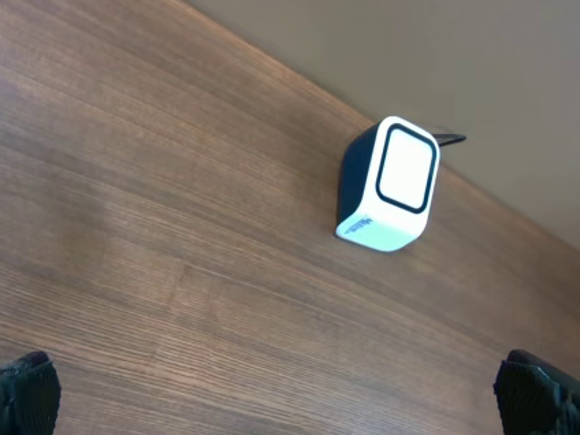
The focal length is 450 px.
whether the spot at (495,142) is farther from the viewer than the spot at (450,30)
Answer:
Yes.
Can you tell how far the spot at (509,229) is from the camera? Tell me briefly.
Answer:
It's roughly 0.674 m from the lens.
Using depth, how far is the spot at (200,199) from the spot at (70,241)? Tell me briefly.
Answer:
They're about 0.120 m apart.
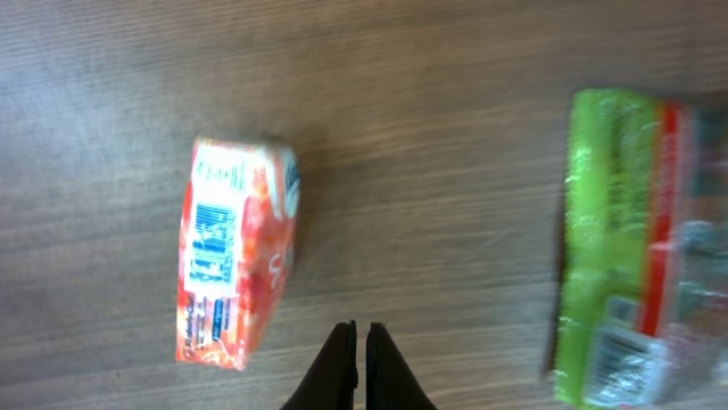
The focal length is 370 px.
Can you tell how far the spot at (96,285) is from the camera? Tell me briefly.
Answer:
It's roughly 0.169 m from the lens.
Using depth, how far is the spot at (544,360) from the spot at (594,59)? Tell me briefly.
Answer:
They're about 0.139 m apart.
